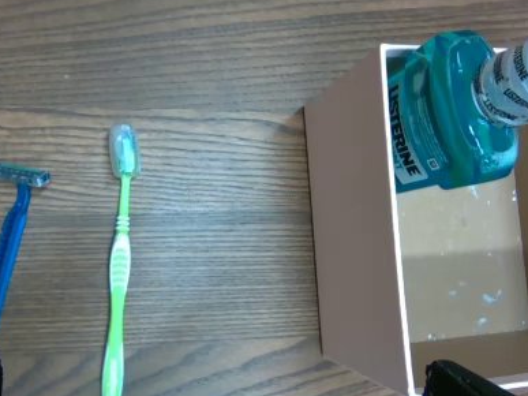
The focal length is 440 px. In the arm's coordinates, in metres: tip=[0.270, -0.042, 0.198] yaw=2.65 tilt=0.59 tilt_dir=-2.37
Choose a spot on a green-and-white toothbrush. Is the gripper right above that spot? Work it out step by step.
Green-and-white toothbrush: pixel (122, 134)
Spot straight below the gripper: (146, 299)
Error right in the picture ≈ -0.020 m
Error up in the picture ≈ 0.105 m
Picture right, in the arm's axes = (cos(yaw), sin(yaw)) = (cos(2.65), sin(2.65)) = (-0.882, 0.472)
Picture up, in the arm's axes = (-sin(yaw), cos(yaw)) = (-0.472, -0.882)
Move = error right * picture right + error up * picture up = -0.020 * (-0.882, 0.472) + 0.105 * (-0.472, -0.882) = (-0.032, -0.102) m
New position = tip + move = (0.270, -0.042) + (-0.032, -0.102) = (0.238, -0.144) m
Distance to move = sqrt((-0.032)^2 + (-0.102)^2) = 0.107 m
Lined up (within 0.02 m)? 0.107 >= 0.02, so no
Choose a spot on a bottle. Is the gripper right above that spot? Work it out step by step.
Bottle: pixel (468, 93)
Spot straight below the gripper: (146, 299)
Error right in the picture ≈ 0.130 m
Error up in the picture ≈ 0.100 m
Picture right, in the arm's axes = (cos(yaw), sin(yaw)) = (cos(2.65), sin(2.65)) = (-0.882, 0.472)
Picture up, in the arm's axes = (-sin(yaw), cos(yaw)) = (-0.472, -0.882)
Move = error right * picture right + error up * picture up = 0.130 * (-0.882, 0.472) + 0.100 * (-0.472, -0.882) = (-0.162, -0.027) m
New position = tip + move = (0.270, -0.042) + (-0.162, -0.027) = (0.108, -0.069) m
Distance to move = sqrt((-0.162)^2 + (-0.027)^2) = 0.164 m
Lined up (within 0.02 m)? 0.164 >= 0.02, so no
